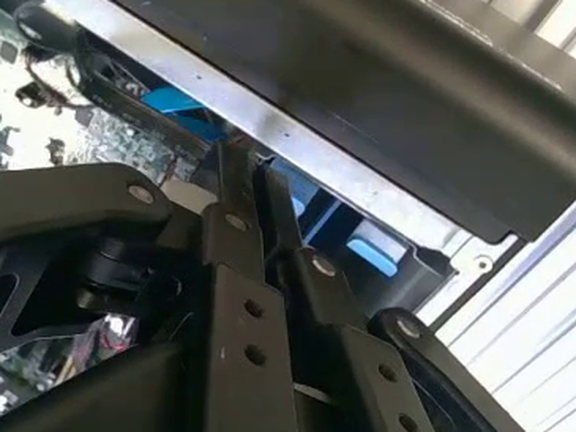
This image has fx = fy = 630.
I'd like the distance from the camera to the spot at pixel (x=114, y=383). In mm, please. 77mm
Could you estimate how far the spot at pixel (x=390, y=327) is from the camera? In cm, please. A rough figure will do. 12cm
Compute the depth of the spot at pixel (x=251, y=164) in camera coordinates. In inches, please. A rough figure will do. 6in
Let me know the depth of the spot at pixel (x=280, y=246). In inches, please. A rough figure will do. 6in
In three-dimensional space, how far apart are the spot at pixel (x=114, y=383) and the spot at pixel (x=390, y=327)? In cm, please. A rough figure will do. 6cm
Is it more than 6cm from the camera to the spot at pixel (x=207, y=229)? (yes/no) Yes
